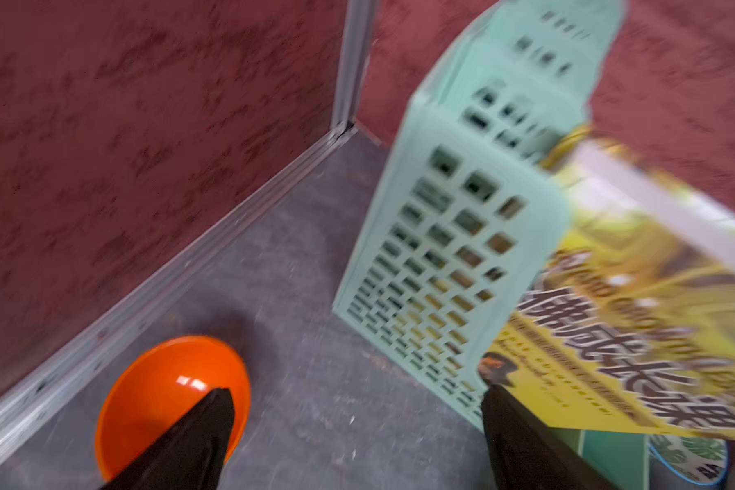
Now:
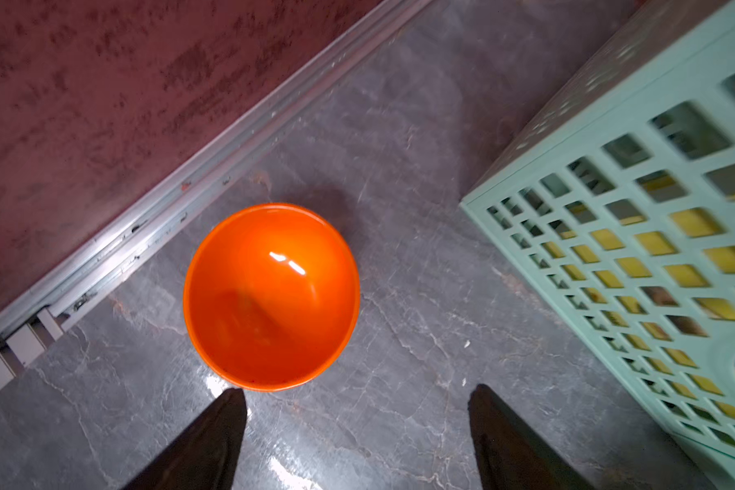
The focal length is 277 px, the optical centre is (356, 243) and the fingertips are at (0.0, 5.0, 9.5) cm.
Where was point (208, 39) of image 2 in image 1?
[132, 228]
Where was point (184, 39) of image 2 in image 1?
[113, 232]
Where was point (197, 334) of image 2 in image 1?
[106, 464]
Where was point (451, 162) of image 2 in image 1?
[322, 281]
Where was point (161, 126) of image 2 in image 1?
[84, 291]
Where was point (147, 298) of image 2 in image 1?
[52, 454]
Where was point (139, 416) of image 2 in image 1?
out of view
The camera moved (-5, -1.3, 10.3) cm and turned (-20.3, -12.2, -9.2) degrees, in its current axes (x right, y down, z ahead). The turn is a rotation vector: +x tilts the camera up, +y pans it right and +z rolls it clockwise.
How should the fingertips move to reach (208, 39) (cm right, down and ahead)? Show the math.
Match in image 1: (132, 228)
Lens distortion: small, but non-square pixels can throw off triangulation
Depth ≈ 21.2 cm
Right of the camera ≈ -11.4 cm
Down from the camera ≈ -14.7 cm
From the fingertips = (right, down, depth) - fingertips = (-11.4, -14.7, 21.2) - (0.0, 5.0, 9.5) = (-11.4, -19.7, 11.7) cm
Would closing now pinch that exact spot? no
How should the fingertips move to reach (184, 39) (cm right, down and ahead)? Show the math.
Match in image 1: (113, 232)
Lens distortion: small, but non-square pixels can throw off triangulation
Depth ≈ 19.9 cm
Right of the camera ≈ -12.4 cm
Down from the camera ≈ -13.8 cm
From the fingertips = (right, down, depth) - fingertips = (-12.4, -13.8, 19.9) - (0.0, 5.0, 9.5) = (-12.4, -18.8, 10.4) cm
Would closing now pinch that exact spot? no
